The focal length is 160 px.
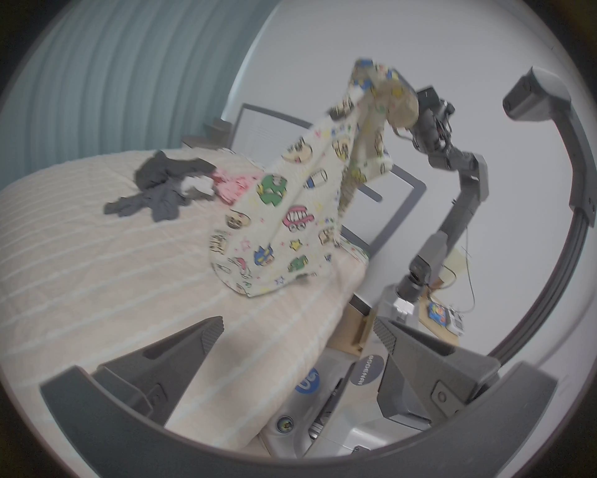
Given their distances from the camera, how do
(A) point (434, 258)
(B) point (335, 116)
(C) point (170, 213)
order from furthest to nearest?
(C) point (170, 213)
(A) point (434, 258)
(B) point (335, 116)

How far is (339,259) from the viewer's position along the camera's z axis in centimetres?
68.0

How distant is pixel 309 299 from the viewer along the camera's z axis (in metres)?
0.451

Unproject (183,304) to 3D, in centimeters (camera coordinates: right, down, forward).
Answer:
(-24.8, 14.4, 28.9)

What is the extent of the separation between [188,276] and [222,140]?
4.664ft

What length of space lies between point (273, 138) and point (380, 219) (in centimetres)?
88.0

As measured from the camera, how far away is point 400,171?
663mm

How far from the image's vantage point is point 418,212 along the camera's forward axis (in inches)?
25.95

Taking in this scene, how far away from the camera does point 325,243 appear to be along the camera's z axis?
0.320 m

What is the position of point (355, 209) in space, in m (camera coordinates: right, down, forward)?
(0.314, -0.160, 0.840)

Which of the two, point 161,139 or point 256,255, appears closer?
point 256,255

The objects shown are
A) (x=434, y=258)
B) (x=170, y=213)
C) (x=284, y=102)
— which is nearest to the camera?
(x=434, y=258)

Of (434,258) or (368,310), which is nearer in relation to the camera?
(434,258)

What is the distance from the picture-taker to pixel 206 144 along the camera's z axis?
1.179 m

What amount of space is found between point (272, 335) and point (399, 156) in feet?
2.892

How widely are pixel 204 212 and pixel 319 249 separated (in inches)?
18.39

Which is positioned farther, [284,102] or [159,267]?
[284,102]

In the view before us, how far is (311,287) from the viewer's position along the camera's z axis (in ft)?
1.605

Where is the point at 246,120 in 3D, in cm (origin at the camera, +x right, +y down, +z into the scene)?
(-41.9, -96.4, 110.3)

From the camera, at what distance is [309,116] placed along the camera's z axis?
2.818ft

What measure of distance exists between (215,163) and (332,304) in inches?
34.71

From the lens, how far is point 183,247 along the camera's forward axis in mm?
394

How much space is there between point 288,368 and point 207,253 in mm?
356
